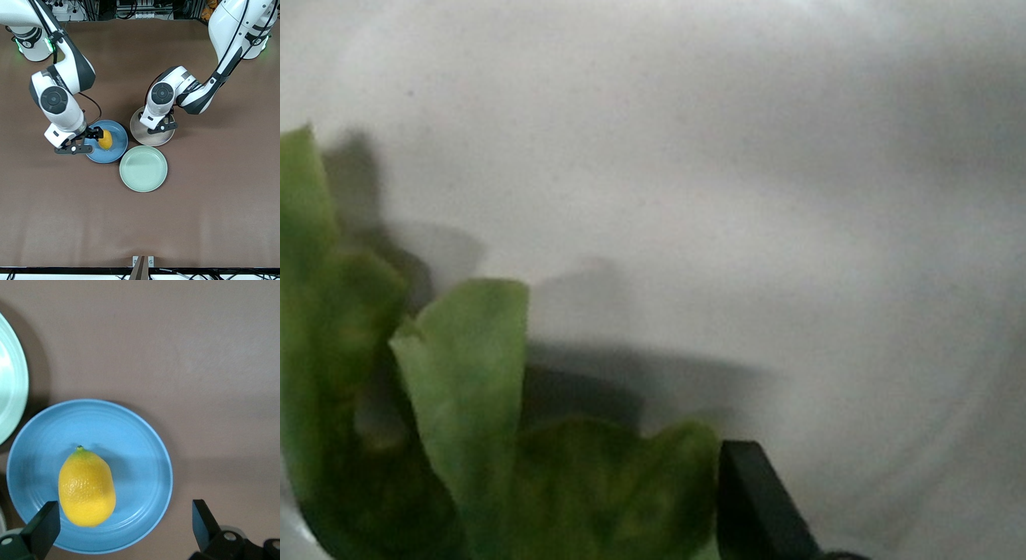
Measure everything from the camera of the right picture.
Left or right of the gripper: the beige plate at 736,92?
right
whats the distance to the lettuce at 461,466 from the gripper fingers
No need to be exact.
around 0.05 m
